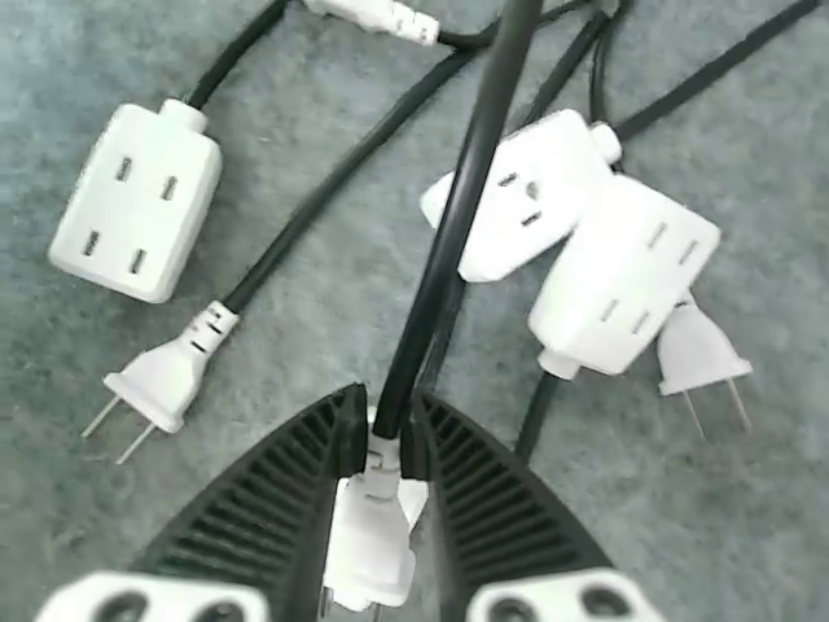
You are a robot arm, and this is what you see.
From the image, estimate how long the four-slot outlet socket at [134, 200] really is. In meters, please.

0.056 meters

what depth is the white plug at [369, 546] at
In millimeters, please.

130 millimeters

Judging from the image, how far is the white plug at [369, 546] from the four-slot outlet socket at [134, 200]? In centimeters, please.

11.0 centimeters

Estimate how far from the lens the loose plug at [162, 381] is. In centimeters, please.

16.8 centimeters

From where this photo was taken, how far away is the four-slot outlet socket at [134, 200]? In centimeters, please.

16.0 centimeters

